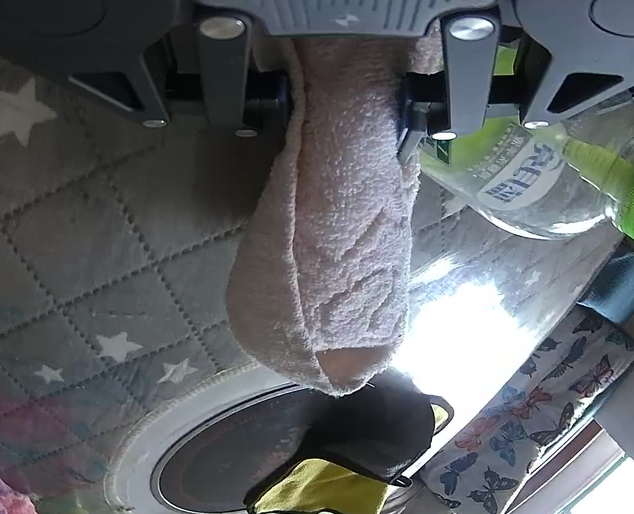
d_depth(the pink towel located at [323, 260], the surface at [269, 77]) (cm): 3
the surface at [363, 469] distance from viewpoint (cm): 37
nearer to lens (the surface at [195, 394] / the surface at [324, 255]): surface at [324, 255]
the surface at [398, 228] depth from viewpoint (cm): 13
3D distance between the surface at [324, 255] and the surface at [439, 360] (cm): 30
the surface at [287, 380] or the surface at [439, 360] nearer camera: surface at [287, 380]
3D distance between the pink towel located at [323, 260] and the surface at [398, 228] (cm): 3
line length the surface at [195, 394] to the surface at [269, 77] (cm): 22
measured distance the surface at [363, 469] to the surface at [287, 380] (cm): 15
